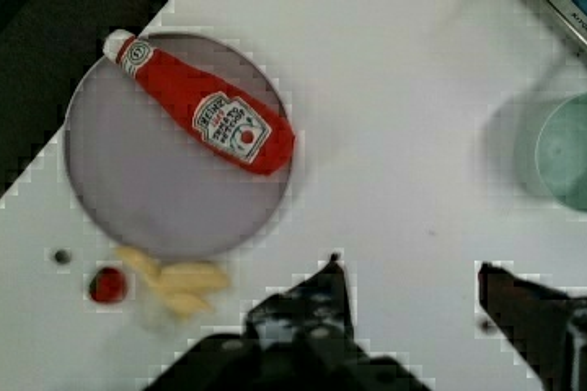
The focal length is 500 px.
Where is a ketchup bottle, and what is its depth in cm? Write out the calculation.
Position in the image: (233, 124)
Edge pixels: (181, 125), (212, 75)
Size in the image = sqrt((212 - 181)^2 + (125 - 75)^2) = 59 px
Actual size: about 6.0 cm
Depth = focal length * actual size / size in the image = 500 * 6.0 / 59 = 50.8 cm
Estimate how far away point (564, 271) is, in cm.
57.6
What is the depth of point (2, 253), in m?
0.56
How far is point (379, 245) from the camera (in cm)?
57.1
